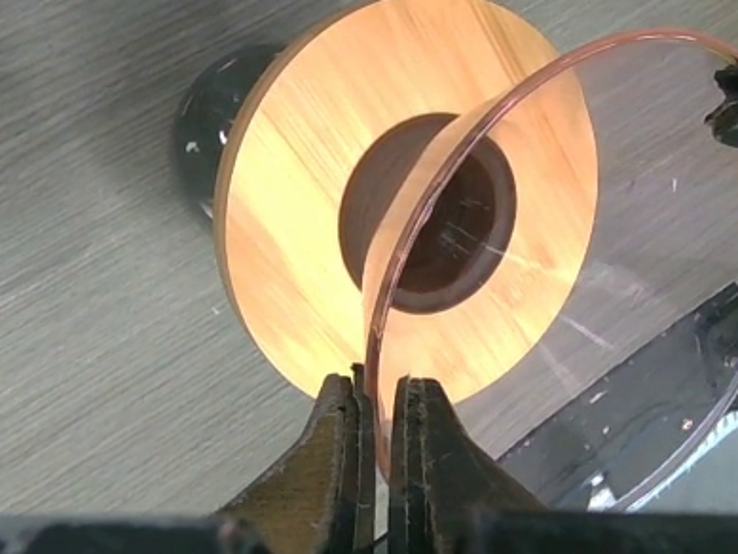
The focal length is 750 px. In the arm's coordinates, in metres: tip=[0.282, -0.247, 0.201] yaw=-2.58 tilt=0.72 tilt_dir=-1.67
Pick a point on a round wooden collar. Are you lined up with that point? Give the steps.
Round wooden collar: at (391, 63)
Going straight down, the gripper lands at: (290, 310)
Offset right in the image ≈ 0.029 m
Offset up in the image ≈ 0.061 m
Image right, in the arm's axes = (cos(yaw), sin(yaw)) = (cos(-2.58), sin(-2.58)) = (-0.846, -0.533)
Image up, in the arm's axes = (-sin(yaw), cos(yaw)) = (0.533, -0.846)
Move = offset right × image right + offset up × image up = 0.029 × (-0.846, -0.533) + 0.061 × (0.533, -0.846) = (0.008, -0.067) m
Goal = tip + move = (0.282, -0.247) + (0.008, -0.067) = (0.290, -0.314) m
Distance to move = √(0.008² + (-0.067)²) = 0.067 m
Lined up (within 0.02 m)? 0.067 ≥ 0.02, so no
